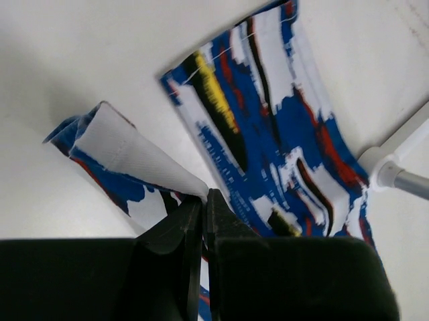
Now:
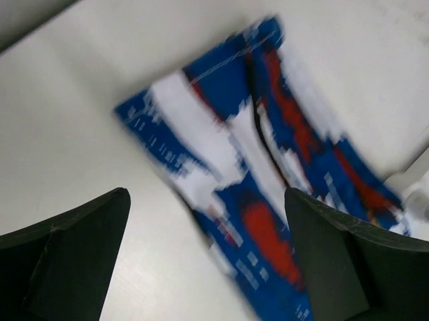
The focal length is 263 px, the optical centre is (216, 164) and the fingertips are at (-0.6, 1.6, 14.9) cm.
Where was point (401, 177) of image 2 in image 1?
[377, 149]
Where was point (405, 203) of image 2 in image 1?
[376, 174]
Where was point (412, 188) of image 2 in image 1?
[387, 159]
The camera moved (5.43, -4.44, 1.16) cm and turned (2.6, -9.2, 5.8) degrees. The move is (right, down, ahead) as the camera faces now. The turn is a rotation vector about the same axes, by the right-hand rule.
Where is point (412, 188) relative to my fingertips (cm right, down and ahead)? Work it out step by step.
Match in image 1: (387, 159)
Lens distortion: small
Corrected for the turn = (387, 159) rotated by (-2.6, 9.2, -5.8) degrees = (453, 149)
Disparity in x = 453 - 412 = 41 px
Pixels from centre = 453 - 216 = 237 px
Depth = (focal length · move right - pixels from centre · move ahead) / disparity = (263 · 5.43 - 237 · 1.16) / 41 = (1428.09 - 274.92) / 41 = 1153.17 / 41 = 28.1 cm
Right of the camera ≈ 21.2 cm
Down from the camera ≈ 2.7 cm
From the fingertips = (right, down, depth) - fingertips = (21.2, 2.7, 28.1) - (-0.6, 1.6, 14.9) = (21.8, 1.1, 13.2) cm
Is that point where the fingertips would close? no
